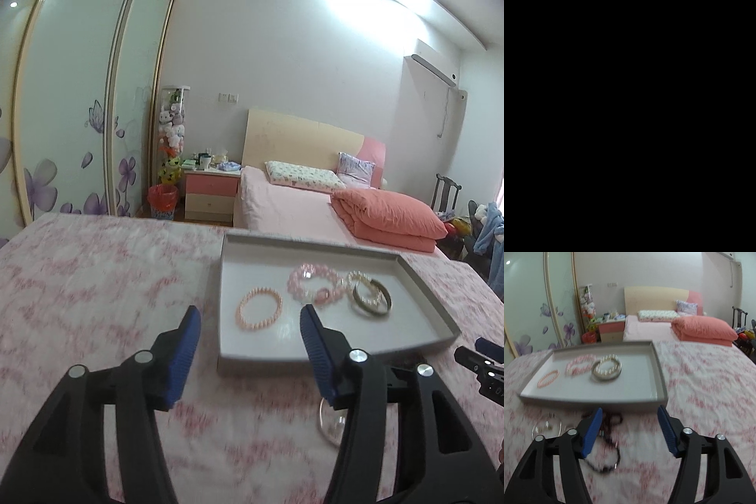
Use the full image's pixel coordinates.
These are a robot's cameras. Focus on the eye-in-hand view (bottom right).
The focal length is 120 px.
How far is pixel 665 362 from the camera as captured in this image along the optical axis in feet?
0.938

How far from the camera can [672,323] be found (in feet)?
4.430

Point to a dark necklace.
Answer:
(609, 465)

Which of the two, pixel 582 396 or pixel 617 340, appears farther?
pixel 617 340

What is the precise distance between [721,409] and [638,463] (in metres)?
0.170

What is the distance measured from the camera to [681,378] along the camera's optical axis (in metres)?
0.239

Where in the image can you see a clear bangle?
[547,427]

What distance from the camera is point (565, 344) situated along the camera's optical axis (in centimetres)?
155.7

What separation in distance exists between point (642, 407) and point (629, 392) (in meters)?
0.059

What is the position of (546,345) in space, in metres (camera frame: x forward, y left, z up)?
(1.162, 1.015, 0.398)

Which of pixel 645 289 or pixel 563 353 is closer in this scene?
pixel 563 353

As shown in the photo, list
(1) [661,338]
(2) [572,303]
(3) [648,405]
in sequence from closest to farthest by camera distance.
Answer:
(3) [648,405] < (1) [661,338] < (2) [572,303]

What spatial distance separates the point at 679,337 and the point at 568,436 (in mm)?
1277

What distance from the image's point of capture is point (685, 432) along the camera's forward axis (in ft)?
0.230

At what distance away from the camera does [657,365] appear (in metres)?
0.244

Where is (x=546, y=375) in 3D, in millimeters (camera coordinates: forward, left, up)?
(274, 231, 7)

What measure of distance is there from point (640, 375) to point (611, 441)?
0.150m

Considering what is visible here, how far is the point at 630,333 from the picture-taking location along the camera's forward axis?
50.30 inches

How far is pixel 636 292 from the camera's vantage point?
5.460ft
